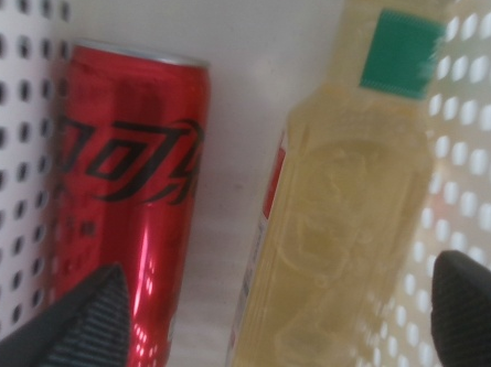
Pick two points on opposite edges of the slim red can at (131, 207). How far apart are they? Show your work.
Physical size: about 5.6 cm
Endpoints: (58, 200), (191, 213)
Size in the image = sqrt((191 - 58)^2 + (213 - 200)^2) = 134 px
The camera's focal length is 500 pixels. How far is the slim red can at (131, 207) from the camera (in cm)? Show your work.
Distance = focal length * physical size / size in the image = 500 * 5.6 / 134 = 20.9 cm
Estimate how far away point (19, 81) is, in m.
0.188
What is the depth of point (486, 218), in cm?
16.9
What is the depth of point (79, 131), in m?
0.198
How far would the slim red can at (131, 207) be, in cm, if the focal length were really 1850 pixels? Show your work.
Distance = focal length * physical size / size in the image = 1850 * 5.6 / 134 = 77.3 cm
